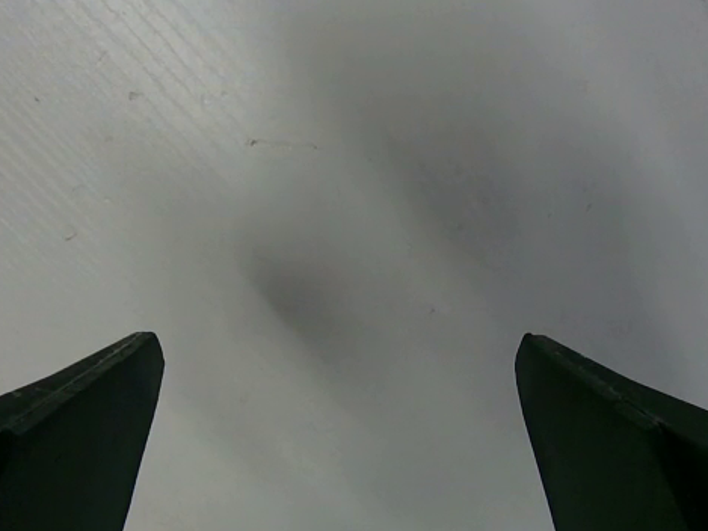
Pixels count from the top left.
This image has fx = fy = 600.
Estimate the camera's range to the surface at (305, 361). Reply in plain English. -> Roughly 19.9 centimeters from the viewpoint.
Estimate the camera's range to the surface at (62, 352). Reply in plain English. -> Roughly 20.2 centimeters from the viewpoint.
Estimate the camera's range to the surface at (335, 257). Reply in plain English. -> Roughly 18.1 centimeters from the viewpoint.
Estimate the camera's range to the surface at (677, 246). Reply in plain English. -> Roughly 17.4 centimeters from the viewpoint.
Estimate the camera's range to the surface at (566, 211). Reply in plain English. -> Roughly 17.1 centimeters from the viewpoint.
Estimate the camera's range to the surface at (483, 414). Reply in plain English. -> Roughly 20.5 centimeters from the viewpoint.
Range to the surface at (236, 100)? Reply in plain English. -> About 16.1 centimeters.
